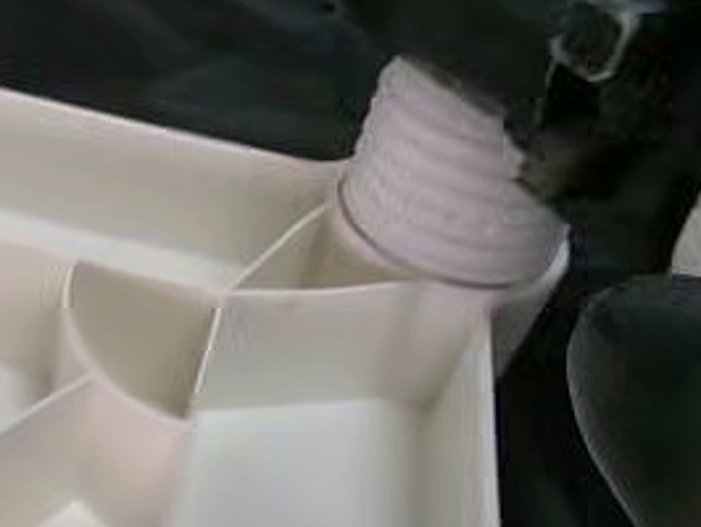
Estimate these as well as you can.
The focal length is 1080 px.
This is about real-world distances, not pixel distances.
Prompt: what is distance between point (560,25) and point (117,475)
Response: Roughly 10.8 cm

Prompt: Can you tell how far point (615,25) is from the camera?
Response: Roughly 15.7 cm

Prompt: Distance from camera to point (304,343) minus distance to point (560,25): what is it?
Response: Roughly 4.2 cm

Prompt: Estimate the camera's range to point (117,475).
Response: Roughly 19.3 cm

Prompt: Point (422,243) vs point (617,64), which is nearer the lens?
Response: Point (617,64)

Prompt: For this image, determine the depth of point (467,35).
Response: Roughly 18.5 cm

